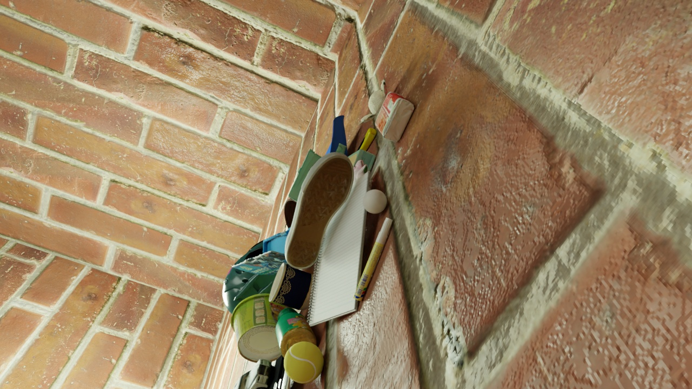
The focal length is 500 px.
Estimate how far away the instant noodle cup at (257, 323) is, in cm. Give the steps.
Edge pixels: (256, 294), (256, 361)
True span ≈ 15.4 cm
Span in pixels = 361 - 294 = 67 px
Distance = focal length × true span / span in pixels = 500 × 15.4 / 67 = 114.9 cm
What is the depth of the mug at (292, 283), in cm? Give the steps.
Edge pixels: (297, 269), (286, 306)
True span ≈ 8.4 cm
Span in pixels = √((297 - 286)² + (306 - 269)²) = 39 px
Distance = focal length × true span / span in pixels = 500 × 8.4 / 39 = 107.7 cm
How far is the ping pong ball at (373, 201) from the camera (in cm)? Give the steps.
Edge pixels: (375, 189), (375, 214)
True span ≈ 4.1 cm
Span in pixels = 214 - 189 = 25 px
Distance = focal length × true span / span in pixels = 500 × 4.1 / 25 = 82.0 cm
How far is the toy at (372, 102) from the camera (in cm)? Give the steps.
Edge pixels: (383, 79), (364, 122)
True span ≈ 10.2 cm
Span in pixels = √((383 - 364)² + (122 - 79)²) = 47 px
Distance = focal length × true span / span in pixels = 500 × 10.2 / 47 = 108.5 cm
